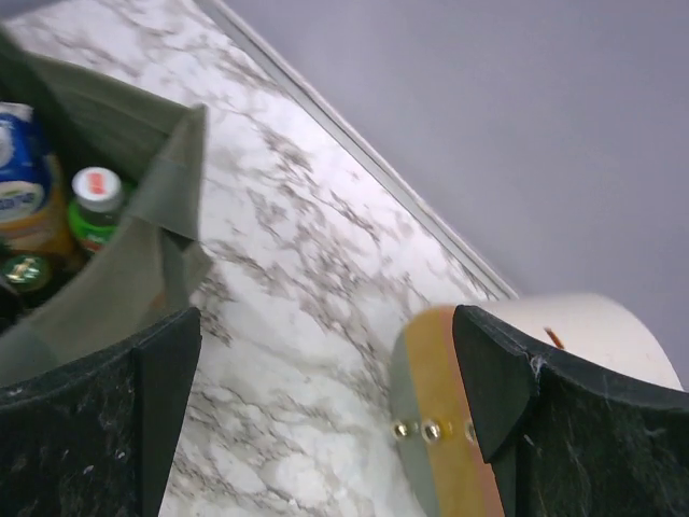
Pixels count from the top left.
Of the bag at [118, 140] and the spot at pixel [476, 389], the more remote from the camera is the bag at [118, 140].
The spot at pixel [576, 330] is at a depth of 36.3 cm.
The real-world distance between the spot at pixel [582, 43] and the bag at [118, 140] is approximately 41.9 cm.
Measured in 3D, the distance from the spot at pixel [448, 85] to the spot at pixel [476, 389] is 48.0 cm.
